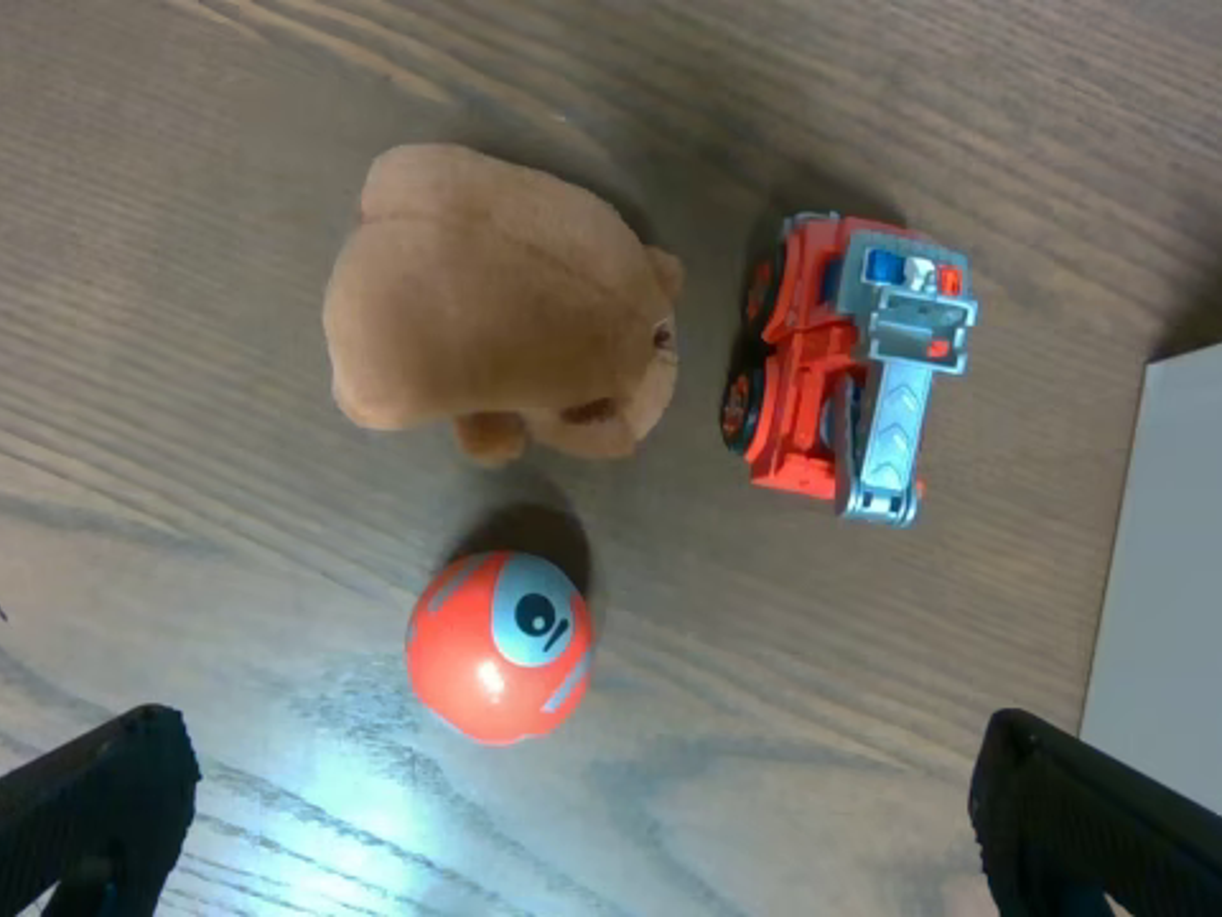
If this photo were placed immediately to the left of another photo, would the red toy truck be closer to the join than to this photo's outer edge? yes
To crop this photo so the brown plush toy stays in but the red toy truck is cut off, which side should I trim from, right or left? right
